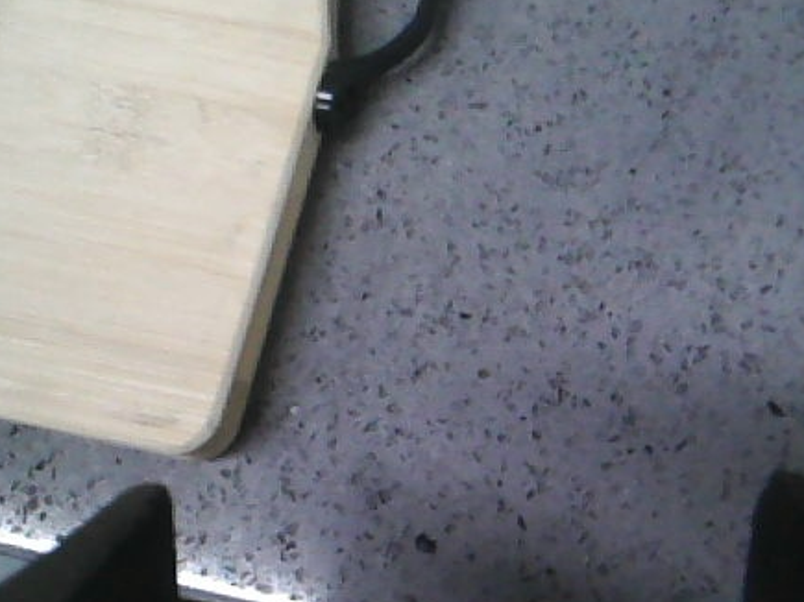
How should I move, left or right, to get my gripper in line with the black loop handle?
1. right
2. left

2

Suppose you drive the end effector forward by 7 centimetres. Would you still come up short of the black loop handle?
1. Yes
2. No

1

